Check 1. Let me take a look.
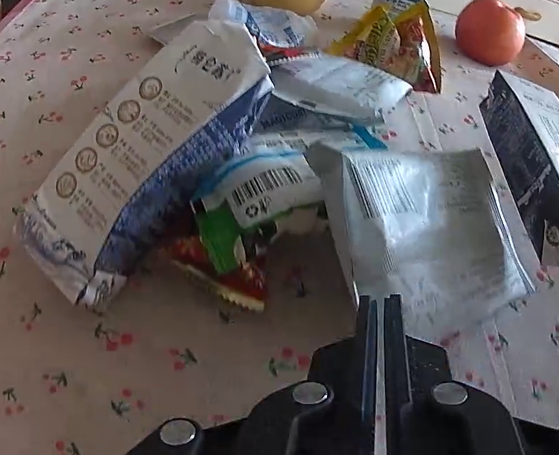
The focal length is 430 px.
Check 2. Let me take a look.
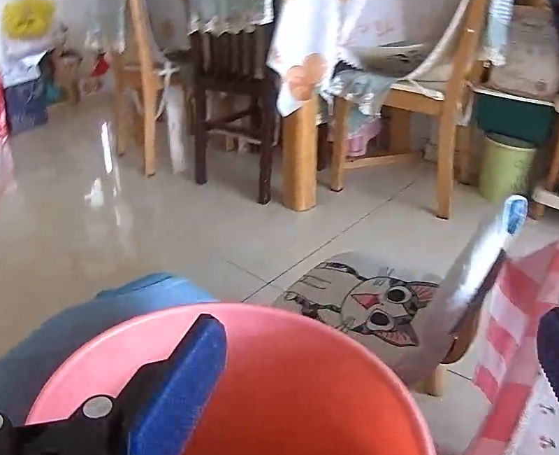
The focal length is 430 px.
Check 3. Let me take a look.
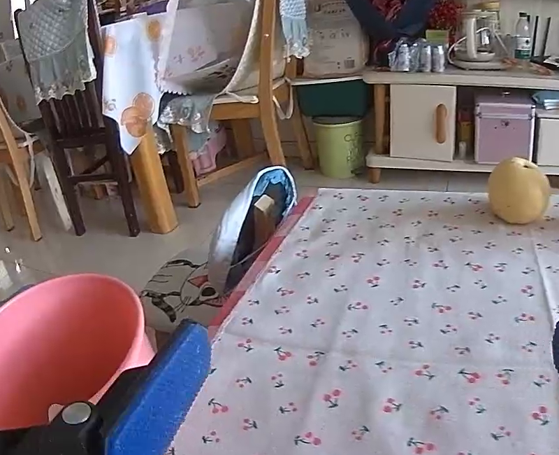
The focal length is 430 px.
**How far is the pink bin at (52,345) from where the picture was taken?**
422 mm

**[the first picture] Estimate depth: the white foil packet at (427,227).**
169 mm

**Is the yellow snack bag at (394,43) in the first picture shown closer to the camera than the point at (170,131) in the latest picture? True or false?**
true

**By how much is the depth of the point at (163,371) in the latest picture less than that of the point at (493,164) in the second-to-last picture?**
1327 mm

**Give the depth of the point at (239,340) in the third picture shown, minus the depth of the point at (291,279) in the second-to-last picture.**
-764 mm

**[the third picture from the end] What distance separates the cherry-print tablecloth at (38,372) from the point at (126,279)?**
64 mm

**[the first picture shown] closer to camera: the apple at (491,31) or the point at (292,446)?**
the point at (292,446)

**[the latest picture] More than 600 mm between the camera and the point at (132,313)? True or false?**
false

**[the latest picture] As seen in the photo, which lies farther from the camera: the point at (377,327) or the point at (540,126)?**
the point at (540,126)

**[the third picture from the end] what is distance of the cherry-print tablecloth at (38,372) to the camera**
162 mm

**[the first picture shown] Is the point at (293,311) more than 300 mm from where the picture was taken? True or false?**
false

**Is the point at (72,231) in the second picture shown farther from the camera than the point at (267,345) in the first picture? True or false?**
true

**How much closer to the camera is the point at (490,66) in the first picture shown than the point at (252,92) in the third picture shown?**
1088 mm

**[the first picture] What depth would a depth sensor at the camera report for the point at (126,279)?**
197 mm

